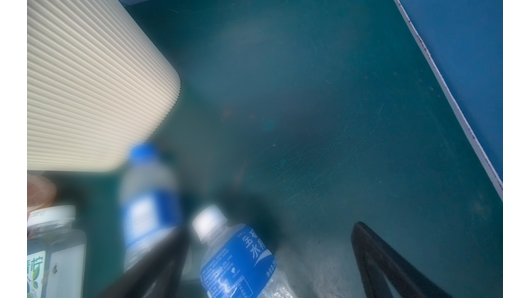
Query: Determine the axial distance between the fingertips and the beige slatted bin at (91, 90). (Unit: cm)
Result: 11.2
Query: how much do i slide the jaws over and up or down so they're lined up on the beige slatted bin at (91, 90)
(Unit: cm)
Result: left: 17.6; up: 5.0
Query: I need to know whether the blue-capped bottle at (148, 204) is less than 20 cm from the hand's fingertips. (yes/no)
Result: yes
